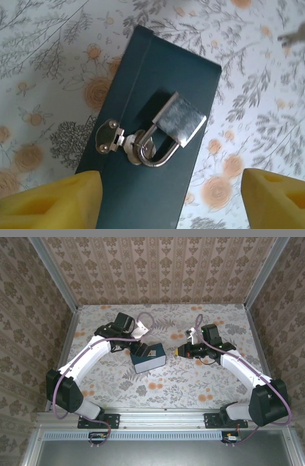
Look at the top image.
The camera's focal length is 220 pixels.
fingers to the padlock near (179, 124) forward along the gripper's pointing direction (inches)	2.1
